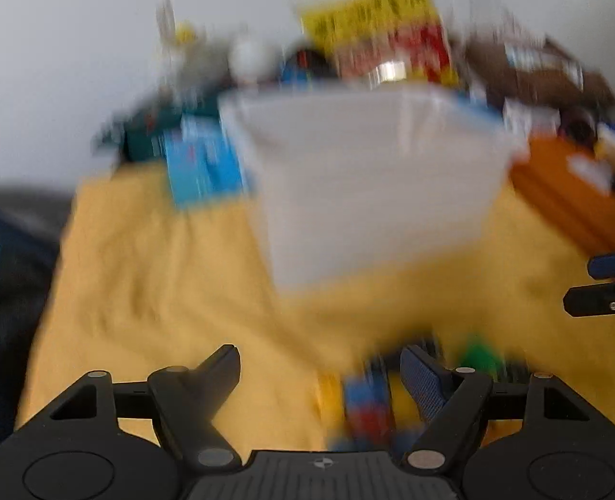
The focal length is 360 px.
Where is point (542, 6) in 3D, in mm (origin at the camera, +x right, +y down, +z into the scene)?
(566, -614, 576)

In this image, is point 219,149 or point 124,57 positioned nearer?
point 219,149

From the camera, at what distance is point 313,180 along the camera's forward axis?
240 mm

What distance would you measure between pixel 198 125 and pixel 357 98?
0.839ft

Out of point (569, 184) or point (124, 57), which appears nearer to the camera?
point (569, 184)

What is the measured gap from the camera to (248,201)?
41.0 centimetres

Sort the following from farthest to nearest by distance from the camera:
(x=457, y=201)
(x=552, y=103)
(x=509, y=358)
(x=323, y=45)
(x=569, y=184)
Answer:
(x=323, y=45) > (x=552, y=103) > (x=569, y=184) > (x=457, y=201) > (x=509, y=358)

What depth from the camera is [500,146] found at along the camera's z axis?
0.275 metres

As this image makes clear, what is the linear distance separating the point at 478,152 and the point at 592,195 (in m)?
0.239

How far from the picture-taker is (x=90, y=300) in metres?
0.286

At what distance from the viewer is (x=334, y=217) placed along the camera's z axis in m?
0.274

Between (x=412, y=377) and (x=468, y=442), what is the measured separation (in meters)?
0.058

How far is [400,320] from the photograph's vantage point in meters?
0.298

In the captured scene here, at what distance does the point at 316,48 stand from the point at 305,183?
1.617 ft

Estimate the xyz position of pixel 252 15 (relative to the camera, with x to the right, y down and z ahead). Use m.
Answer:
(-0.109, -0.457, 0.578)

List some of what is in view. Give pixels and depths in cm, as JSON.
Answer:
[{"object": "orange box", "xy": [574, 190], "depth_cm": 37.6}, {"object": "blue box", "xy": [200, 161], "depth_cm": 40.4}, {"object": "white translucent bin", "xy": [368, 180], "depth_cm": 25.6}, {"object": "yellow cloth", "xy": [153, 276], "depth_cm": 33.7}]

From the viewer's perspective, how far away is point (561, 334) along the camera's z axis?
0.276 meters

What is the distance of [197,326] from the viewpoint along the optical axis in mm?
281
